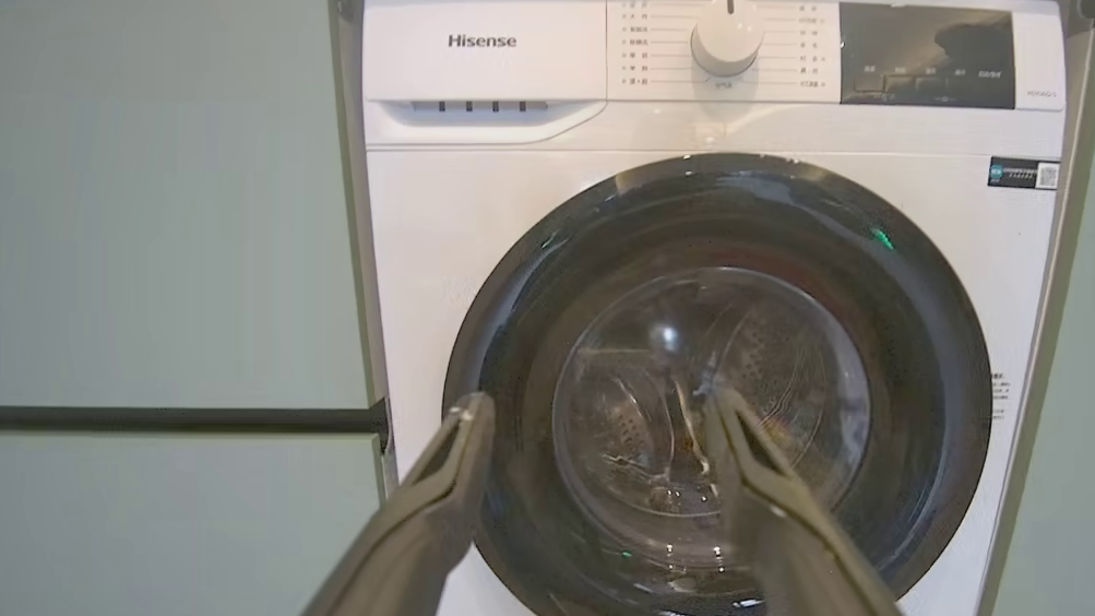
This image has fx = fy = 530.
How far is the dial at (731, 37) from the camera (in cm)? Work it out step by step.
Real size ≈ 5.4 cm
Opposite edges: (696, 25), (760, 47)
Apparent size = √((760 - 696)² + (47 - 25)²) = 68 px
Distance = focal length · real size / apparent size = 530 · 5.4 / 68 = 42.1 cm
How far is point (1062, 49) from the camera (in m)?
0.452
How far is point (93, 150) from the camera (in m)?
0.433
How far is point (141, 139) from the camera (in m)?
0.432
